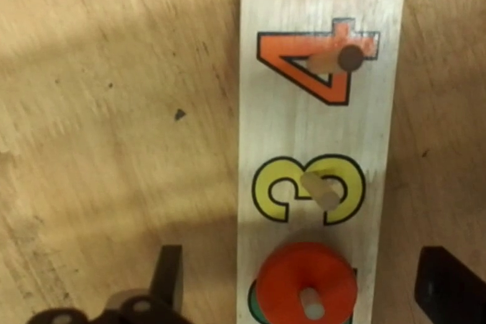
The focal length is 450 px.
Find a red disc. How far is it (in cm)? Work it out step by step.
Pixel: (304, 266)
Edges: (256, 289), (357, 289)
Apparent size = 357 - 256 = 101 px
Real size ≈ 3.7 cm
Depth = focal length × real size / apparent size = 450 × 3.7 / 101 = 16.5 cm
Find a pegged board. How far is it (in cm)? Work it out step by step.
Pixel: (315, 118)
Edges: (238, 168), (384, 170)
Apparent size = √((384 - 238)² + (170 - 168)²) = 146 px
Real size ≈ 5.6 cm
Depth = focal length × real size / apparent size = 450 × 5.6 / 146 = 17.3 cm
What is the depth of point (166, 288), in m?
0.13
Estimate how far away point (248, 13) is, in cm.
16.0
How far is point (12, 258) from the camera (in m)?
0.19
